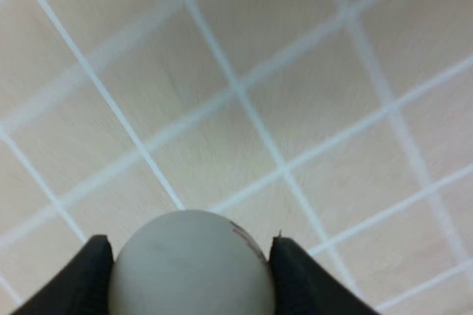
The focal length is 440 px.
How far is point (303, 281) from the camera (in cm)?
9.1
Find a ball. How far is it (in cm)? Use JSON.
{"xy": [191, 283], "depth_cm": 8.8}
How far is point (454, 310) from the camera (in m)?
0.199
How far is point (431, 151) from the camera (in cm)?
17.5
